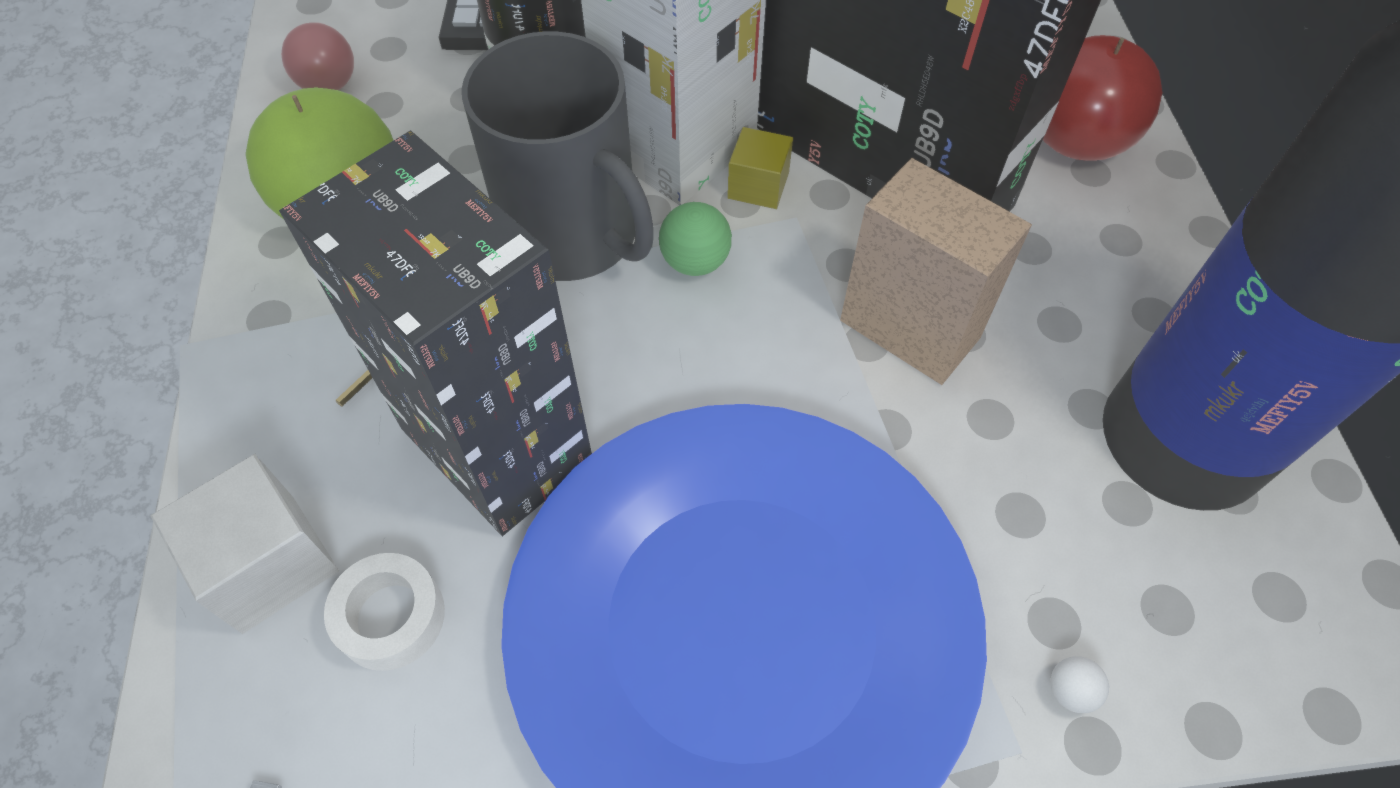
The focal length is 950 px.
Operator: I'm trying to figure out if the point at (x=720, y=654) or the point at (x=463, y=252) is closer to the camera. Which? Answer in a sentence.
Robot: I'd say the point at (x=463, y=252).
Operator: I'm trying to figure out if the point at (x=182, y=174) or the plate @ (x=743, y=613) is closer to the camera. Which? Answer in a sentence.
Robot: I'd say the plate @ (x=743, y=613).
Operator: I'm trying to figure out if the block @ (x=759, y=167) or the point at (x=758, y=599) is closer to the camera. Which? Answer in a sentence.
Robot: I'd say the point at (x=758, y=599).
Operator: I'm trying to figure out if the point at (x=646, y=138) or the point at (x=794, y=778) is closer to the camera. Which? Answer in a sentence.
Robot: I'd say the point at (x=794, y=778).
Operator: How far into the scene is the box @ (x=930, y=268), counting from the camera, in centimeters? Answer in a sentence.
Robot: Its depth is about 46.6 cm.
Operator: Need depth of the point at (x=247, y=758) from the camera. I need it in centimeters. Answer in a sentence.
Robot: I'd say 42.6 cm.
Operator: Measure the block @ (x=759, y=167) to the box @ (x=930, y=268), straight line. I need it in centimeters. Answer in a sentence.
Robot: It's about 15.0 cm.
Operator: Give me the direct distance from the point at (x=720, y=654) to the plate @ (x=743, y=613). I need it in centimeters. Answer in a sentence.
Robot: The distance is about 2.3 cm.
